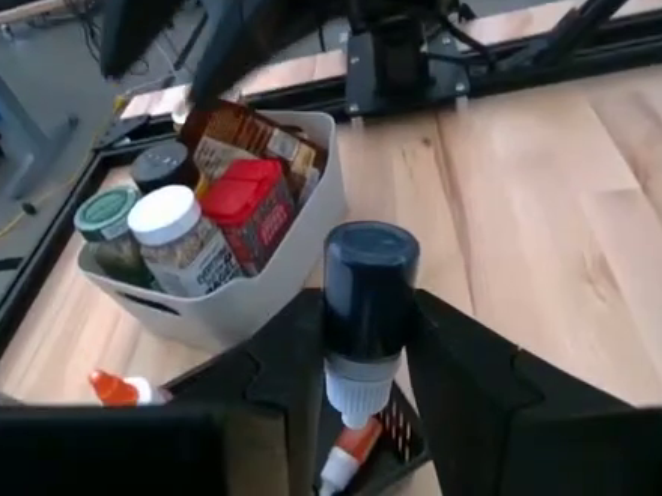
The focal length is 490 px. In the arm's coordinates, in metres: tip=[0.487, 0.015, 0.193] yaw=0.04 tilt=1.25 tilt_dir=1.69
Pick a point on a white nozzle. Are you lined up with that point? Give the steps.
White nozzle: at (358, 391)
Spot straight below the gripper: (366, 314)
Offset right in the image ~ -0.005 m
Offset up in the image ~ -0.015 m
Image right, in the arm's axes = (cos(yaw), sin(yaw)) = (cos(0.04), sin(0.04)) = (0.999, 0.040)
Image up, in the arm's axes = (-sin(yaw), cos(yaw)) = (-0.040, 0.999)
Move = offset right * image right + offset up * image up = -0.005 * (0.999, 0.040) + (-0.015) * (-0.040, 0.999) = (-0.004, -0.015) m
New position = tip + move = (0.487, 0.015) + (-0.004, -0.015) = (0.483, 0.000) m
Length of the move = sqrt((-0.004)**2 + (-0.015)**2) = 0.016 m
Lined up (within 0.02 m)? 0.016 < 0.02, so yes
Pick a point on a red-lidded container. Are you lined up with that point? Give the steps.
Red-lidded container: at (249, 206)
Spot straight below the gripper: (366, 314)
Offset right in the image ~ -0.086 m
Offset up in the image ~ 0.198 m
Image right, in the arm's axes = (cos(yaw), sin(yaw)) = (cos(0.04), sin(0.04)) = (0.999, 0.040)
Image up, in the arm's axes = (-sin(yaw), cos(yaw)) = (-0.040, 0.999)
Move = offset right * image right + offset up * image up = -0.086 * (0.999, 0.040) + 0.198 * (-0.040, 0.999) = (-0.094, 0.194) m
New position = tip + move = (0.487, 0.015) + (-0.094, 0.194) = (0.393, 0.209) m
Length of the move = sqrt((-0.094)**2 + 0.194**2) = 0.216 m
Lined up (within 0.02 m)? 0.216 >= 0.02, so no
